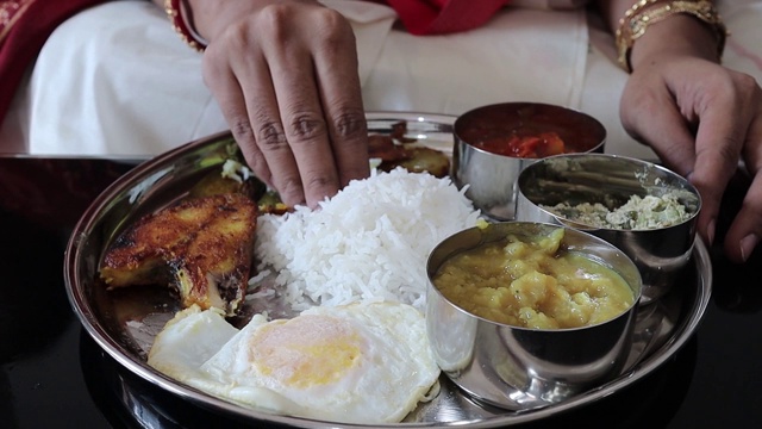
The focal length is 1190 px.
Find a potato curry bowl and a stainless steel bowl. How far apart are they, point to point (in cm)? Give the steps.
Potato curry bowl: at (529, 312), depth: about 50.7 cm
Stainless steel bowl: at (522, 348), depth: about 49.0 cm
Offset in the image plane: about 1.4 cm
Depth offset = 50.7 - 49.0 = 1.7 cm
Distance = sqrt(offset in the image plane^2 + depth offset^2) = sqrt(1.4^2 + 1.7^2) = 2.2 cm
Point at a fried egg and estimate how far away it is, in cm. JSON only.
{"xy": [305, 360], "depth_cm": 52.1}
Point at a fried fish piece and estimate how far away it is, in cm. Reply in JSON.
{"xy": [189, 250], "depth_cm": 60.1}
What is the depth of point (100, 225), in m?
0.646
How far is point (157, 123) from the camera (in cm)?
83.9
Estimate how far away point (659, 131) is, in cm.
68.6
